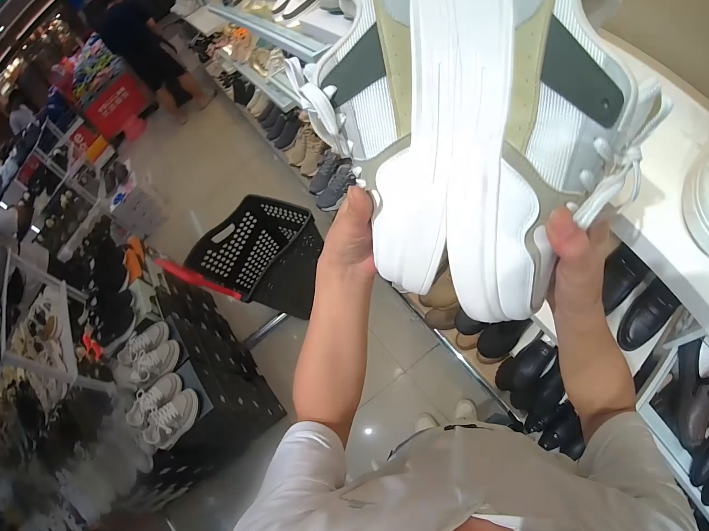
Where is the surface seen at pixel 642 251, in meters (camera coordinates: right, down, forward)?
(0.296, -0.012, 0.259)

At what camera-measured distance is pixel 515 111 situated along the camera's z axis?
0.162m

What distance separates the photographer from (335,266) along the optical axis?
12.80 inches

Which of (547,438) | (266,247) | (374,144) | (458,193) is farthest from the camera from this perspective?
(266,247)

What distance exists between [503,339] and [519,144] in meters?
0.890

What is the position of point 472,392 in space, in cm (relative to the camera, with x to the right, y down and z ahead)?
(48.0, 53.4, 129.1)

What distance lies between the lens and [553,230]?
16.3cm

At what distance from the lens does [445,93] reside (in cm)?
19.7

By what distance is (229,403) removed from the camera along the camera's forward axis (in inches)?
42.73

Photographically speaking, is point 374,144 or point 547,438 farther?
point 547,438

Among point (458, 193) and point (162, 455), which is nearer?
point (458, 193)

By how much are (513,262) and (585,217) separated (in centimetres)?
5.2

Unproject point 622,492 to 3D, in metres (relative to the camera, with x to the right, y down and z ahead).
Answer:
(0.222, 0.202, 0.172)

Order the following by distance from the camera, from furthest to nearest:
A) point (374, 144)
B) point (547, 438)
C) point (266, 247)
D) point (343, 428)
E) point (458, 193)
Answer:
point (266, 247) → point (547, 438) → point (343, 428) → point (374, 144) → point (458, 193)

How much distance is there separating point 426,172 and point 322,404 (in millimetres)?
279

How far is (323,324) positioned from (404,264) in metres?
0.140

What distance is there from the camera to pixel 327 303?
0.341 meters

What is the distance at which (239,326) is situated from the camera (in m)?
1.762

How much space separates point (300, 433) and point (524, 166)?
0.337 metres

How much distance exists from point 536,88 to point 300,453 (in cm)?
36.2

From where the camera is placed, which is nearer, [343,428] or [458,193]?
[458,193]

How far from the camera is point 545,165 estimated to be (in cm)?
15.7

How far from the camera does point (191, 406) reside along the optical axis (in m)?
0.950
